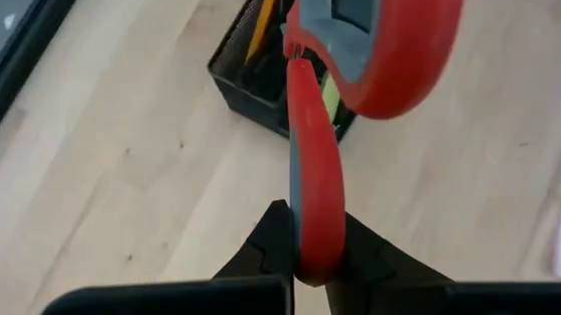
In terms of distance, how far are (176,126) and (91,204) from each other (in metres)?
0.106

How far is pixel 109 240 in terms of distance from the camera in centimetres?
29.1

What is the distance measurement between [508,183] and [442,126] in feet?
0.256

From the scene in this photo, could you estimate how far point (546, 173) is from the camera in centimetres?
30.0

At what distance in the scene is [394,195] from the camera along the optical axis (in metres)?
0.297

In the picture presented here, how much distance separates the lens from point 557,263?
0.289m

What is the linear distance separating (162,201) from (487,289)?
293mm

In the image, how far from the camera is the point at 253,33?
236 millimetres

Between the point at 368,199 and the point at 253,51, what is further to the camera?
the point at 368,199

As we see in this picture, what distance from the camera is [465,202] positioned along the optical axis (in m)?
0.297

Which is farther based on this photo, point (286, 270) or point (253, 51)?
point (253, 51)

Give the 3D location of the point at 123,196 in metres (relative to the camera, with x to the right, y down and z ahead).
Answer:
(-0.144, 0.036, 0.296)

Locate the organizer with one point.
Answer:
[254,66]

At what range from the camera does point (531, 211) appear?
29.6 centimetres

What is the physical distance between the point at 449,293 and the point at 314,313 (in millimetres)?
278

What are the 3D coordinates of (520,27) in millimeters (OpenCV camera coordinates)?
(233, -127, 317)

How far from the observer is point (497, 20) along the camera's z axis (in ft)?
1.042

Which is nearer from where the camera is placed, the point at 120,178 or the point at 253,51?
the point at 253,51
